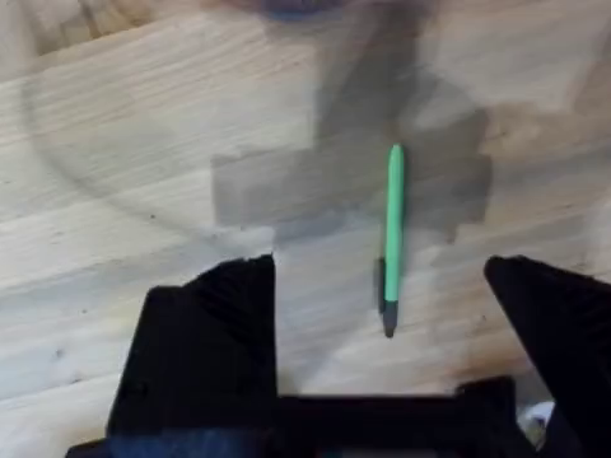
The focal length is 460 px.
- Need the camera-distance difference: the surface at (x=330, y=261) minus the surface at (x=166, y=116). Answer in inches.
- 1.9 inches
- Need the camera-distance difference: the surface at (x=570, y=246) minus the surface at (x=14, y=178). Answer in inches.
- 2.3 inches
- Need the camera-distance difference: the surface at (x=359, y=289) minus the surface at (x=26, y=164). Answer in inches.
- 2.3 inches
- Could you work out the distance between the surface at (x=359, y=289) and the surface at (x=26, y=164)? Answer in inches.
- 9.6 inches
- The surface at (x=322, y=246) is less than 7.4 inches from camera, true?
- No
